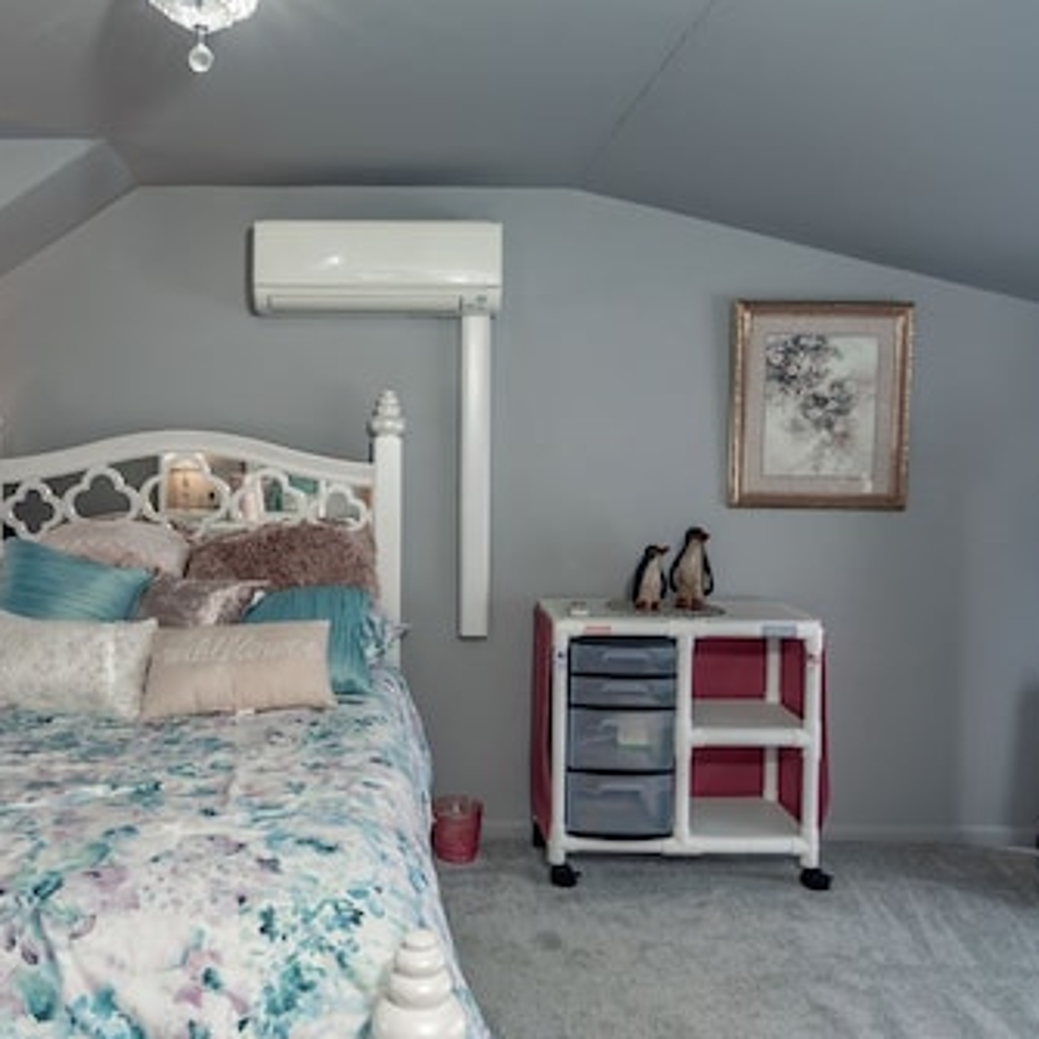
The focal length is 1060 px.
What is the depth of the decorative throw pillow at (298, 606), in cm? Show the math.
Edges: (243, 621), (377, 621)
Real span: about 35.6 cm
Span in the image = 377 - 243 = 134 px
Distance = focal length * real span / span in the image = 1060 * 35.6 / 134 = 281.6 cm
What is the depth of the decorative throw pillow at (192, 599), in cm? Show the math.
Edges: (140, 601), (254, 601)
Real span: about 30.7 cm
Span in the image = 254 - 140 = 114 px
Distance = focal length * real span / span in the image = 1060 * 30.7 / 114 = 285.5 cm
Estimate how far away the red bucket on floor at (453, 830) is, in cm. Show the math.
Edges: (457, 794), (457, 865)
Real span: about 22.2 cm
Span in the image = 865 - 794 = 71 px
Distance = focal length * real span / span in the image = 1060 * 22.2 / 71 = 331.4 cm
